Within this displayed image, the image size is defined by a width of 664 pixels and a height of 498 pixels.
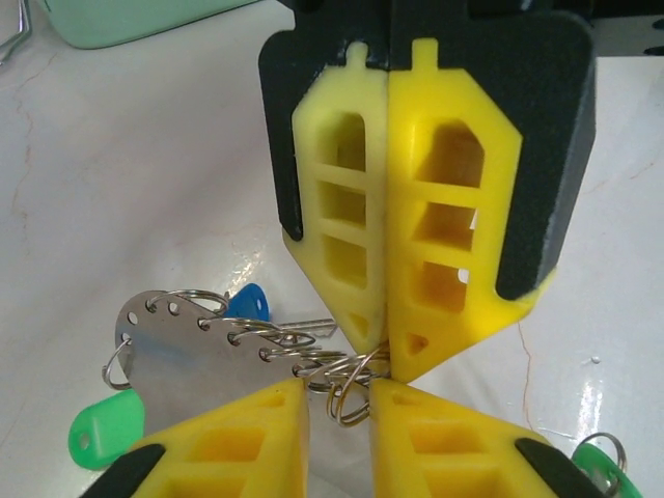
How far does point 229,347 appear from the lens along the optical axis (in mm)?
106

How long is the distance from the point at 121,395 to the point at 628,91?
34.8 cm

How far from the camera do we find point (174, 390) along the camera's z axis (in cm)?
11.8

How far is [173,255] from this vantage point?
20.7 centimetres

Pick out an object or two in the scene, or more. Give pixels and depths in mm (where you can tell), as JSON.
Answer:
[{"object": "green key", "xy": [104, 436], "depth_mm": 144}, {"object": "keyring", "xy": [192, 363]}]

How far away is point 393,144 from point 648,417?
16.1 cm

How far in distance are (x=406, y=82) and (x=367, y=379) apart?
0.198 feet

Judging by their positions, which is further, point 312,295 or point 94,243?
point 94,243

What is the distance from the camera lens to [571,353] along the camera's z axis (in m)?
0.17

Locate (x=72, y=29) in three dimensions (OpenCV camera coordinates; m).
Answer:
(-0.215, -0.181, 0.334)

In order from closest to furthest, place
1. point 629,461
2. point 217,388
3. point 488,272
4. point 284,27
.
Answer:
point 488,272 → point 217,388 → point 629,461 → point 284,27

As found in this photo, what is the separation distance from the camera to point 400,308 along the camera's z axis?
75 mm

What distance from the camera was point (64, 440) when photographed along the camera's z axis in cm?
15.5

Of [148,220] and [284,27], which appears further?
[284,27]

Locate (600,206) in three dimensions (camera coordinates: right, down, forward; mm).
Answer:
(142, -22, 215)

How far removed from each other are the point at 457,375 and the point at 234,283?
0.11m

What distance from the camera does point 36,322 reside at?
0.19m

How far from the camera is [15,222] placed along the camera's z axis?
0.23 m
